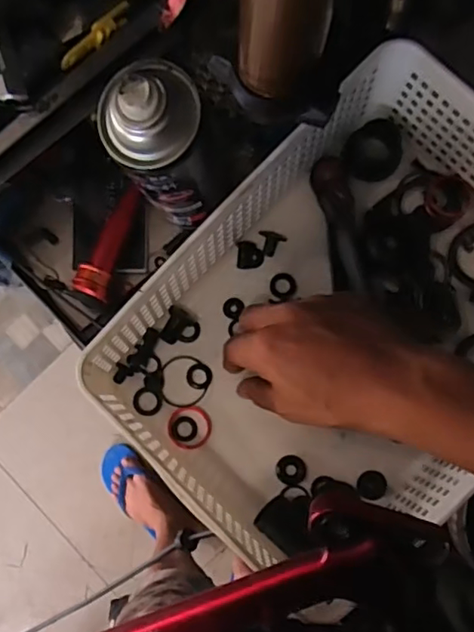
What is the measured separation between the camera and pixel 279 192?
1.570 feet

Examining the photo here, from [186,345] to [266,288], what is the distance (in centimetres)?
7.9

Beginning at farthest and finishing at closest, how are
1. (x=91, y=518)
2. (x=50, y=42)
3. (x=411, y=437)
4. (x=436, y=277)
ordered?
1. (x=91, y=518)
2. (x=436, y=277)
3. (x=50, y=42)
4. (x=411, y=437)

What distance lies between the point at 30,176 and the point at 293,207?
0.745ft

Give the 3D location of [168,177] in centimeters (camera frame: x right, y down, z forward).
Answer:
(-4.4, -8.6, 37.7)

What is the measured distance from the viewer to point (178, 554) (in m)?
0.966

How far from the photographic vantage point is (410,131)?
0.487 meters

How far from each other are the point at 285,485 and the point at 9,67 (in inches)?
14.44

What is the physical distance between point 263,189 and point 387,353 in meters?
0.185

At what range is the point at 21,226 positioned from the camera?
50.5 cm

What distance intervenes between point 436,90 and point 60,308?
1.086ft

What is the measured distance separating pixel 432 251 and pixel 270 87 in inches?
11.32

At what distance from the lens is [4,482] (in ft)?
4.341

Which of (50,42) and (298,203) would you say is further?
(298,203)

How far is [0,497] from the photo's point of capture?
1.315 metres

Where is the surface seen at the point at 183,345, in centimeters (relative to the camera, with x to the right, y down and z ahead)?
(-4.4, 2.5, 46.6)

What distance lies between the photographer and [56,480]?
52.51 inches

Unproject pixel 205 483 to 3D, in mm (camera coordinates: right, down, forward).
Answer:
(-25, 134, 445)

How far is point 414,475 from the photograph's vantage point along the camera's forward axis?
0.442m

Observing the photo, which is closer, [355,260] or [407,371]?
[407,371]

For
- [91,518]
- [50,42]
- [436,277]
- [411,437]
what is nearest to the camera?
[411,437]

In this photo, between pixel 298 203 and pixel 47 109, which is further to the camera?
pixel 298 203

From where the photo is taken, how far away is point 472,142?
0.451 meters
